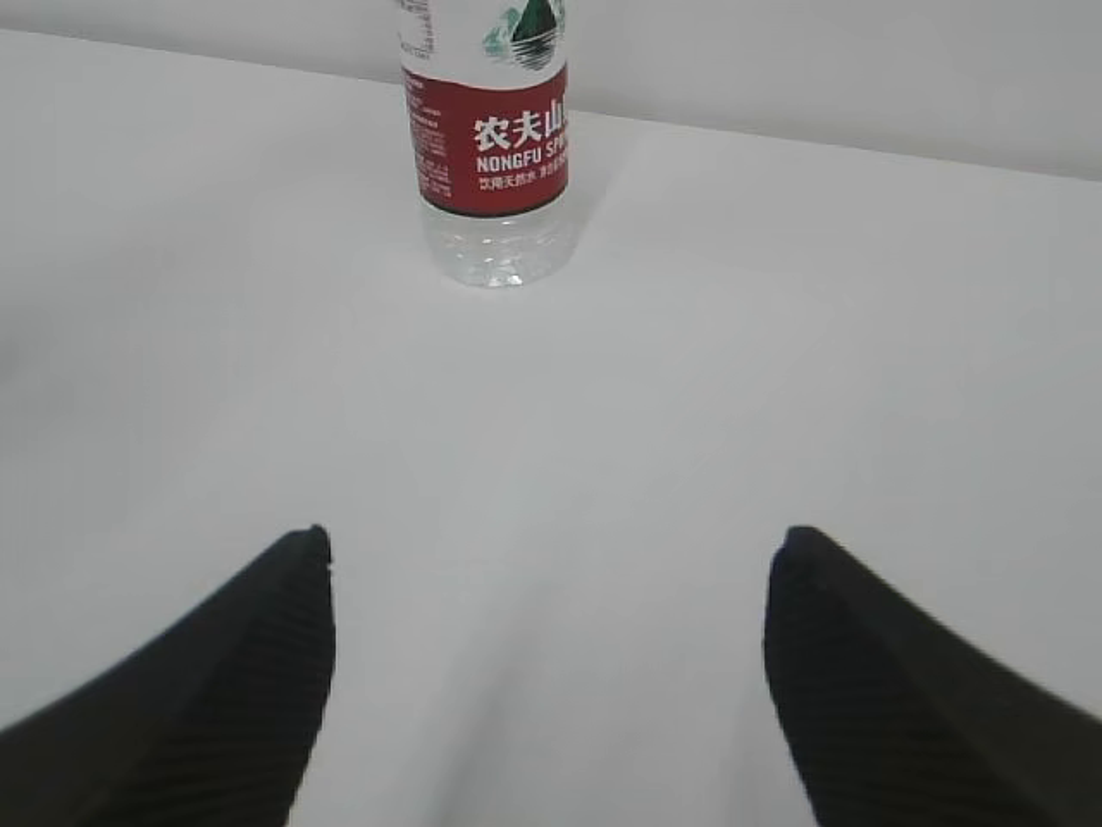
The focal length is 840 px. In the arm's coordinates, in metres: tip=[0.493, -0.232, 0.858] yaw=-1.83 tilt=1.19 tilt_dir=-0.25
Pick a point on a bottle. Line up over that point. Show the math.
Bottle: pixel (484, 61)
Where the gripper would land: (548, 800)
Error right in the image ≈ -0.019 m
Error up in the image ≈ 0.217 m
Image right, in the arm's axes = (cos(yaw), sin(yaw)) = (cos(-1.83), sin(-1.83)) = (-0.256, -0.967)
Image up, in the arm's axes = (-sin(yaw), cos(yaw)) = (0.967, -0.256)
Move = error right · image right + error up · image up = -0.019 · (-0.256, -0.967) + 0.217 · (0.967, -0.256) = (0.215, -0.037) m
New position = tip + move = (0.493, -0.232) + (0.215, -0.037) = (0.708, -0.269) m
Length of the move = √(0.215² + (-0.037)²) = 0.218 m
Already lined up (within 0.02 m)? 0.218 ≥ 0.02, so no
